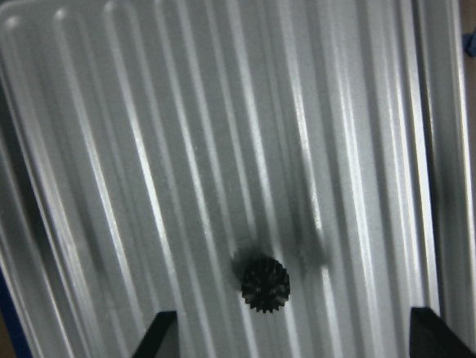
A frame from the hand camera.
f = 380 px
Input: Along the approach vector, what's the offset from the TCP to the gear at (266,290) (inches)?
Output: ~0.2 in
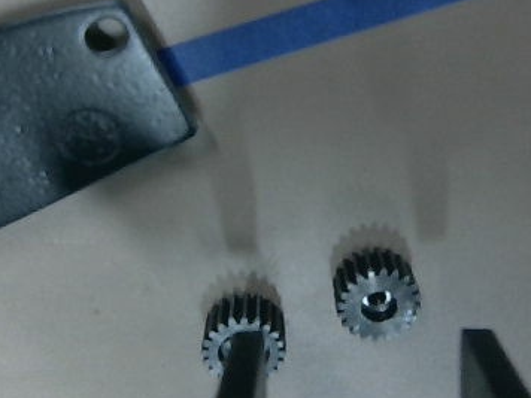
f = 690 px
Input: Along the approach vector, what's the offset from the TCP to the gear at (375,286) (inches)?
Output: ~0.7 in
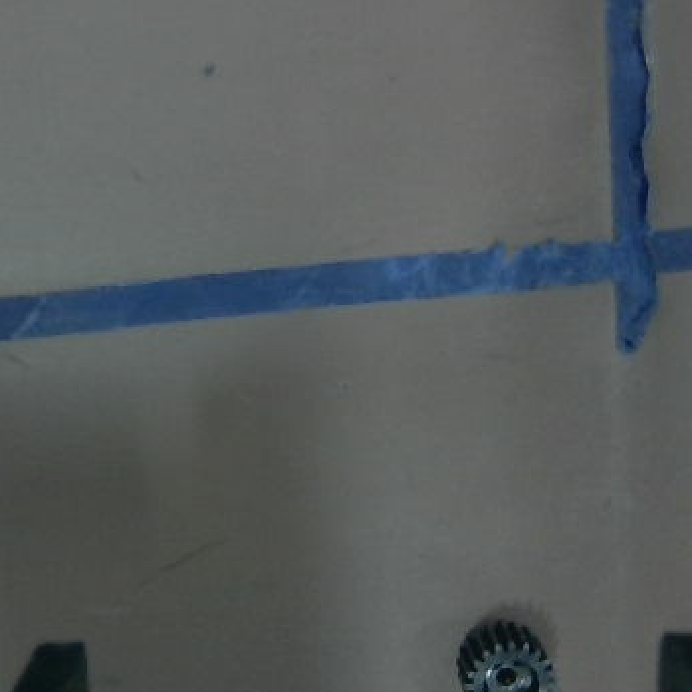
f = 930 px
Input: Along the approach vector, what's the offset from the TCP to the gear at (505,670) (inches)?
Output: ~2.3 in
